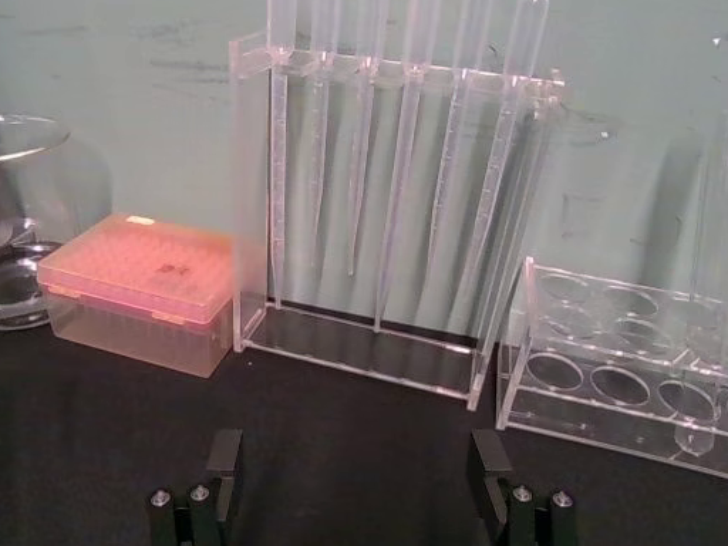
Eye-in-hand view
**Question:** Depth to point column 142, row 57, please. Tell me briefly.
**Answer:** The camera is 0.342 metres from point column 142, row 57.

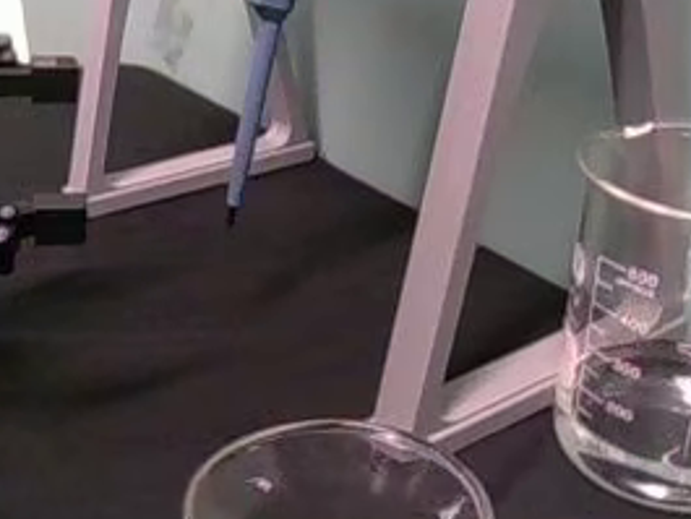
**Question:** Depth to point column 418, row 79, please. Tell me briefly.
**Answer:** The camera is 0.569 metres from point column 418, row 79.

